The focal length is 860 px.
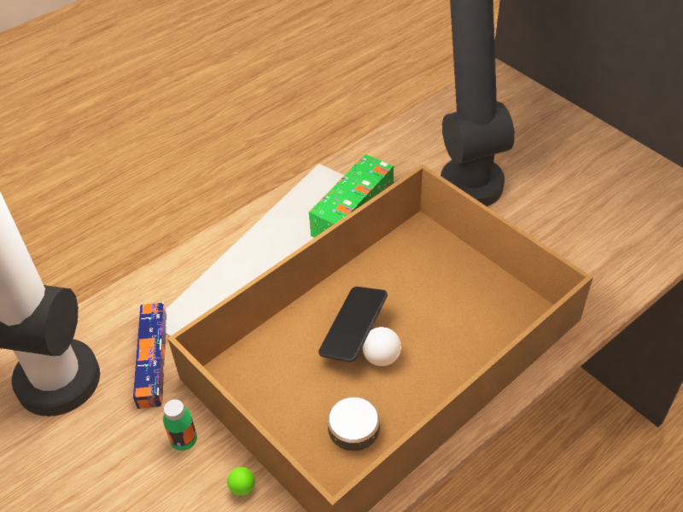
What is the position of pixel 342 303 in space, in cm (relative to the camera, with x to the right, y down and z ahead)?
(0.2, 8.8, 159.2)

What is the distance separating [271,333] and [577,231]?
2.096 feet

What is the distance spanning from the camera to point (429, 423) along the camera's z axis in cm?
129.8

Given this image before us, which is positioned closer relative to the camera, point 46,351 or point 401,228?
point 46,351

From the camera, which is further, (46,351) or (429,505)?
(429,505)

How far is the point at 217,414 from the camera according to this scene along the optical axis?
1425 millimetres

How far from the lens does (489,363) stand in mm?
1353

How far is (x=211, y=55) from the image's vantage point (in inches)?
139.28

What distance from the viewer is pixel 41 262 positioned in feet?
9.194

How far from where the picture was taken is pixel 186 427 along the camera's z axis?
136.1 centimetres

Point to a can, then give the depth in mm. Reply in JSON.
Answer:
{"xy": [353, 423], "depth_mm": 1382}

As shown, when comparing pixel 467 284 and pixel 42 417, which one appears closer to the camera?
pixel 42 417

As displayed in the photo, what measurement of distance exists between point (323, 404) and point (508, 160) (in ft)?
2.353

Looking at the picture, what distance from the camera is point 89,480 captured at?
1.370m

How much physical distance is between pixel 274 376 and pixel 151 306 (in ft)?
0.863

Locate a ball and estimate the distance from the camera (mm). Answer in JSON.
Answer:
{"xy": [382, 346], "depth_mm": 1450}

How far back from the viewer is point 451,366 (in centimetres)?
149.2

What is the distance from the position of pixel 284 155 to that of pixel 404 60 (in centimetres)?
72.7

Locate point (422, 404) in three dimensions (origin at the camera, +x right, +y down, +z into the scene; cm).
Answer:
(13.5, 25.0, 144.2)
